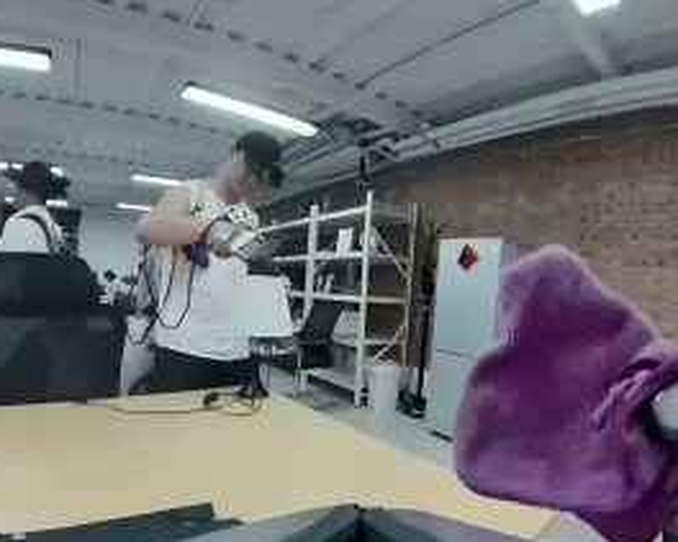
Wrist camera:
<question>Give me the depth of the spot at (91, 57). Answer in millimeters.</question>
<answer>2891 mm</answer>
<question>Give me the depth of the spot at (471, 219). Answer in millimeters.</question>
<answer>3477 mm</answer>
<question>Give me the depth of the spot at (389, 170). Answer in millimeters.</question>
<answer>4381 mm</answer>
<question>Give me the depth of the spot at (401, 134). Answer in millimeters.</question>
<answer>3940 mm</answer>
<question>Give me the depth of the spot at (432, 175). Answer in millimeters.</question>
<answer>3885 mm</answer>
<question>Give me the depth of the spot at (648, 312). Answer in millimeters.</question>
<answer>2226 mm</answer>
